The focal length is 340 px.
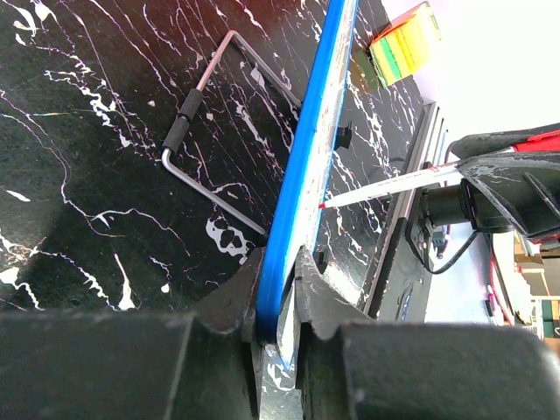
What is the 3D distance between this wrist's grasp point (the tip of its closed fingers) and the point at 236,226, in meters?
0.13

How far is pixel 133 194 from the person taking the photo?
21.4 centimetres

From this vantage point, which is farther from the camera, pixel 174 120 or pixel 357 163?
pixel 357 163

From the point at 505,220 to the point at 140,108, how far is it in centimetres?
47.9

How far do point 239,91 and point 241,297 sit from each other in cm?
24.6

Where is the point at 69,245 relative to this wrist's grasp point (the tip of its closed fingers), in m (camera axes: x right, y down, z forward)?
(-0.113, -0.002, 0.034)

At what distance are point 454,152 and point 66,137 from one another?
0.23 m

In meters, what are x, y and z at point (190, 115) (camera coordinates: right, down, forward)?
(-0.068, -0.073, 0.253)

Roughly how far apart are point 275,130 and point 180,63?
0.345 ft

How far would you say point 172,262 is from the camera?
227 millimetres

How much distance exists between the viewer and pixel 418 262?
20.74 inches

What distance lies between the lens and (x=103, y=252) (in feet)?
0.64

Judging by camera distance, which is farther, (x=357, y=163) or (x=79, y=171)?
(x=357, y=163)

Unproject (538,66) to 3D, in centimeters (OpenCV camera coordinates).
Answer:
(47.5, -27.2, 62.3)

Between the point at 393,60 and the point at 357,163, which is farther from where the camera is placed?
the point at 393,60

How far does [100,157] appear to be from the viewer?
0.665 feet

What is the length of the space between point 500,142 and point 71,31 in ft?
0.87

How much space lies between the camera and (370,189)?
23.6 cm

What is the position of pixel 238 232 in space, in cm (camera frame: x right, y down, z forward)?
(-3.4, 1.5, 27.3)

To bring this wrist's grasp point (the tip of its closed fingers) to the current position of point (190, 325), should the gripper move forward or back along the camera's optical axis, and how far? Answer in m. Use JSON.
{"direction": "back", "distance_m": 0.112}

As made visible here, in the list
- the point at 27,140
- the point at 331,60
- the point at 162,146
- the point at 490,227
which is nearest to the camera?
the point at 331,60

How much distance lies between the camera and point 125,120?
0.22 metres

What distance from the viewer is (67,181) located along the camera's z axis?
0.19 metres

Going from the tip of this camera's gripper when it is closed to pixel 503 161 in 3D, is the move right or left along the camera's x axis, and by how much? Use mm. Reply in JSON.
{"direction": "right", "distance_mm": 128}

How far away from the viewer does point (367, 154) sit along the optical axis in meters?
0.47

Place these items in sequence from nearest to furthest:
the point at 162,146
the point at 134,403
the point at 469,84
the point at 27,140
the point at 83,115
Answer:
the point at 134,403 → the point at 27,140 → the point at 83,115 → the point at 162,146 → the point at 469,84
